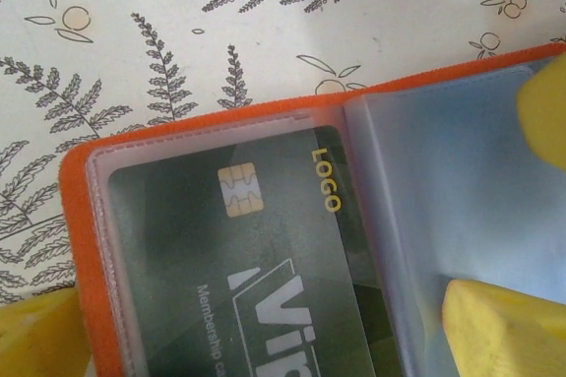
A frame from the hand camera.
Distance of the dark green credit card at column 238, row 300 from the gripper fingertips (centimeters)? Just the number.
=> 1.4
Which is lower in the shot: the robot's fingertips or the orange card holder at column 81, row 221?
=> the robot's fingertips
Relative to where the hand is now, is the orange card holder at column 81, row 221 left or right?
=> left
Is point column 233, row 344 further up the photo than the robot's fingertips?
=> no
